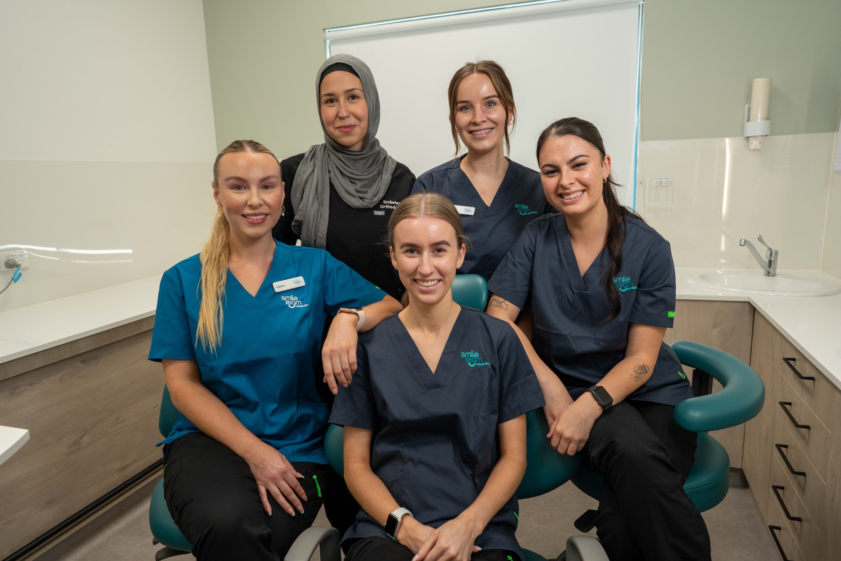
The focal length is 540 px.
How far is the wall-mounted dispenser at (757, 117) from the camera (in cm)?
244.5
